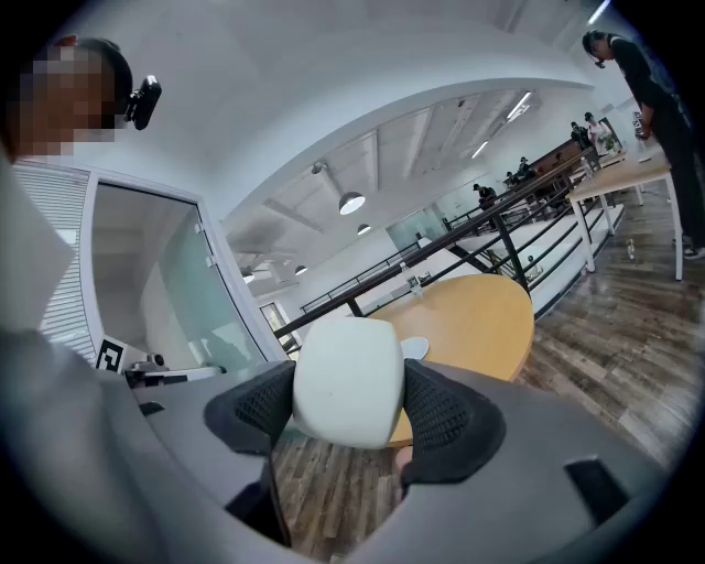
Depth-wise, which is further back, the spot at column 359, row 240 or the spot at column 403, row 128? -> The spot at column 359, row 240 lies farther out.
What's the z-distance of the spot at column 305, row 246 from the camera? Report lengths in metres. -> The camera is 5.7 m from the spot at column 305, row 246.
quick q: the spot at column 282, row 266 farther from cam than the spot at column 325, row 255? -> no
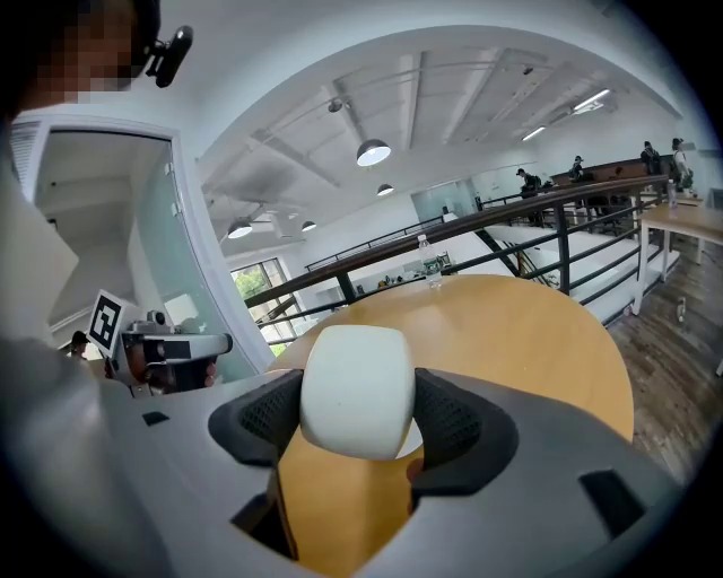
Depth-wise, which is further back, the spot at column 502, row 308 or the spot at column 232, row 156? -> The spot at column 232, row 156 lies farther out.
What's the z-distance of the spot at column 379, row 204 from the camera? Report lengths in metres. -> The camera is 4.9 m from the spot at column 379, row 204.
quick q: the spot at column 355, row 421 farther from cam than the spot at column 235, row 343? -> no
